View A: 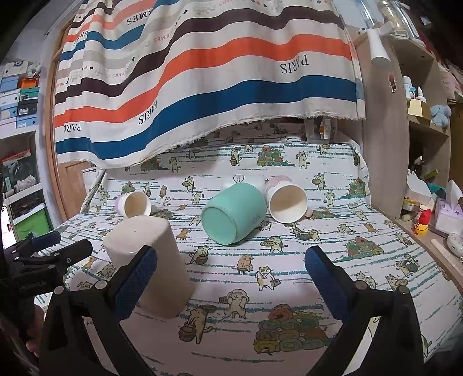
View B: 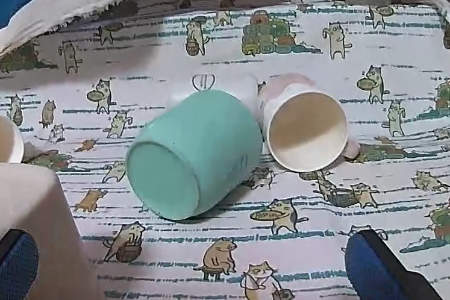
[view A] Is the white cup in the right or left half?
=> left
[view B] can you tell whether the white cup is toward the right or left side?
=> right
